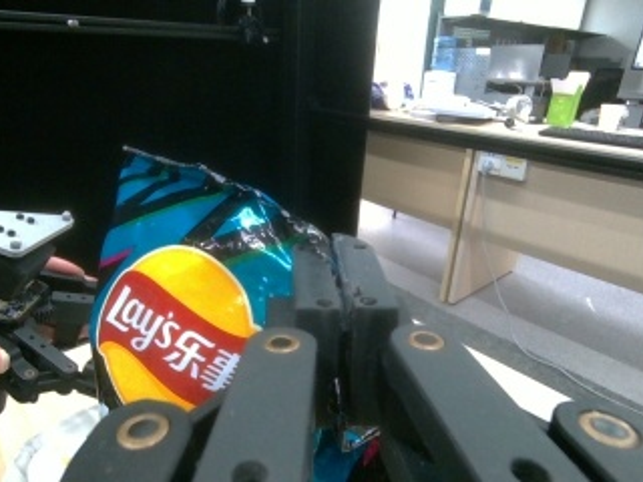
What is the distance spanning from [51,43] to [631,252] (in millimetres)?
1691

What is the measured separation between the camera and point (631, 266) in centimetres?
136.5

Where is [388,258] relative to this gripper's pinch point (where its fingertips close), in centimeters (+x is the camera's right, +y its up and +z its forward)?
(33.1, -7.9, 210.6)

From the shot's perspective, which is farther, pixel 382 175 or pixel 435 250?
pixel 435 250

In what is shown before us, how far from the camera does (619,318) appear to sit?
1.836m

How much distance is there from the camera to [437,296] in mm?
1894

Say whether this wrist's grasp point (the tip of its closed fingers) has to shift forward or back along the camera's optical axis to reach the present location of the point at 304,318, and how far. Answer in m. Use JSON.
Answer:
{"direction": "back", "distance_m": 0.033}

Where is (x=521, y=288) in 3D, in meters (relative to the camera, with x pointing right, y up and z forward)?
(0.890, -0.212, 2.021)

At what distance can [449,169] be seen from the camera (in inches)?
66.47

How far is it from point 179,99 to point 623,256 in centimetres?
141.3

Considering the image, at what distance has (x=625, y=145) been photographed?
1.357 m

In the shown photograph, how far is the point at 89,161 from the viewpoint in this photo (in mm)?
1160

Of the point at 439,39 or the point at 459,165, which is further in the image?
the point at 439,39

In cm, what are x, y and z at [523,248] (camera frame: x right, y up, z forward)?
(70.3, -2.5, 158.2)

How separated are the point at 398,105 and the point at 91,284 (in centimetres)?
184.0

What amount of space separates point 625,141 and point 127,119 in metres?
1.493

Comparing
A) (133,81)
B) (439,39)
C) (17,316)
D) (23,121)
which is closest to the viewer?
(17,316)

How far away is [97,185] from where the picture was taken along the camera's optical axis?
119.7cm

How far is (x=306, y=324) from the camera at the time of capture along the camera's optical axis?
8.0 centimetres

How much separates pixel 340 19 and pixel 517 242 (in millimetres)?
962

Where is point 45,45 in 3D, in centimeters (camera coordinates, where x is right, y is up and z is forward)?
(-67.1, 47.6, 100.6)

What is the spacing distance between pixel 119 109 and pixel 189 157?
0.829ft

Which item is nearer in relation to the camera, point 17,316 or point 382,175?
point 17,316

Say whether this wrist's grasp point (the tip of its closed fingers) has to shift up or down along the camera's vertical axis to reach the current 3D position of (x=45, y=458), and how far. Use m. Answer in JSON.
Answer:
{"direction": "down", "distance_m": 0.137}

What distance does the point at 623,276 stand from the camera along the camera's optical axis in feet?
4.559

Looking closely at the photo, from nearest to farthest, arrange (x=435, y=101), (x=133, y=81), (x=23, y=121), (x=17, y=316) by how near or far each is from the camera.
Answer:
(x=17, y=316), (x=23, y=121), (x=133, y=81), (x=435, y=101)

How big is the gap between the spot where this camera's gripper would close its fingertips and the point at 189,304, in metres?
0.041
